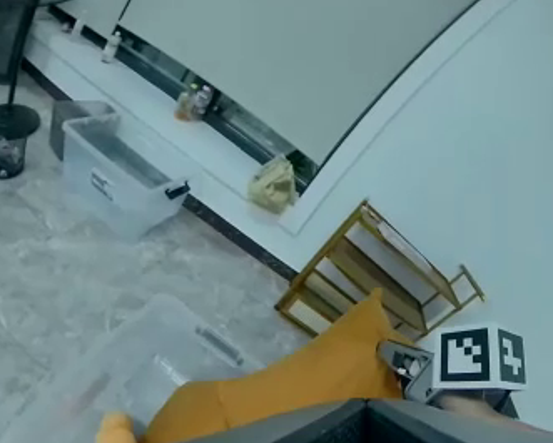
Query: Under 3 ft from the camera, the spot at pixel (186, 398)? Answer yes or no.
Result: Yes
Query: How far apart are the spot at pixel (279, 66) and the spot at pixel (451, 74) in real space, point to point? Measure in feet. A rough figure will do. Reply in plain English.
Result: It's about 3 ft.
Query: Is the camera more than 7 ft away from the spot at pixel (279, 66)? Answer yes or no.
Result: No
